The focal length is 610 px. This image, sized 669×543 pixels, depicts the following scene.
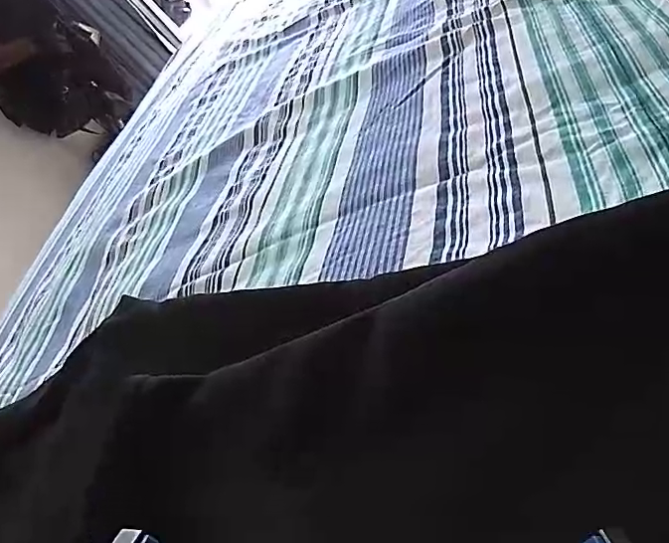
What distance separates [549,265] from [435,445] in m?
0.072

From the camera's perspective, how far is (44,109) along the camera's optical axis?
93.67 inches

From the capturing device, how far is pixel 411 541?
6.82 inches

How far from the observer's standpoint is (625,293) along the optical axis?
182 millimetres

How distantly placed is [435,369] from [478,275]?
0.120 feet

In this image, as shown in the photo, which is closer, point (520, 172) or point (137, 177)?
point (520, 172)

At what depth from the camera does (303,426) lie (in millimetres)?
231

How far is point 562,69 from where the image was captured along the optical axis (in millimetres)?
357

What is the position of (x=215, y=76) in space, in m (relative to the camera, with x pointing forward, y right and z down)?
(0.951, -0.194, -0.322)

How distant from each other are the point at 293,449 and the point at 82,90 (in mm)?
2534

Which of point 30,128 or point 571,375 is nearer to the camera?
point 571,375

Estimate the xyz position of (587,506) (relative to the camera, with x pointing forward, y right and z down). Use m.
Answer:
(0.150, 0.070, 0.064)

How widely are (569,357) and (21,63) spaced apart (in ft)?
8.455

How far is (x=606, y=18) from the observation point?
1.242ft

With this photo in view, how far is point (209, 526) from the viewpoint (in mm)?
229

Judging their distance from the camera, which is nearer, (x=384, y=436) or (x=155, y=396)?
(x=384, y=436)

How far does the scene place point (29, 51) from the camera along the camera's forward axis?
214.8 cm
